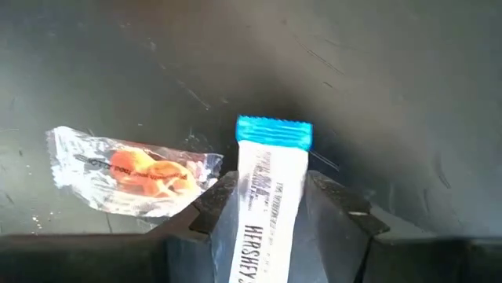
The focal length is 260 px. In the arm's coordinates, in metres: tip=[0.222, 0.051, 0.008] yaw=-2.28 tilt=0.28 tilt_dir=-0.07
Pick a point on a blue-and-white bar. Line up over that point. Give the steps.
Blue-and-white bar: at (274, 134)
Where the gripper would land: (274, 182)
Offset right in the image: about 0.001 m
Offset up in the image: about 0.021 m
Image right, in the arm's axes = (cos(yaw), sin(yaw)) = (cos(-2.28), sin(-2.28)) = (-0.651, -0.759)
Image up, in the arm's axes = (-sin(yaw), cos(yaw)) = (0.759, -0.651)
Move = offset right * image right + offset up * image up = 0.001 * (-0.651, -0.759) + 0.021 * (0.759, -0.651) = (0.015, -0.014) m
Target = tip + move = (0.222, 0.051) + (0.015, -0.014) = (0.237, 0.037) m
Length of the move = sqrt(0.015^2 + (-0.014)^2) = 0.021 m
Lined up to begin with (within 0.02 m)? 0.021 >= 0.02, so no
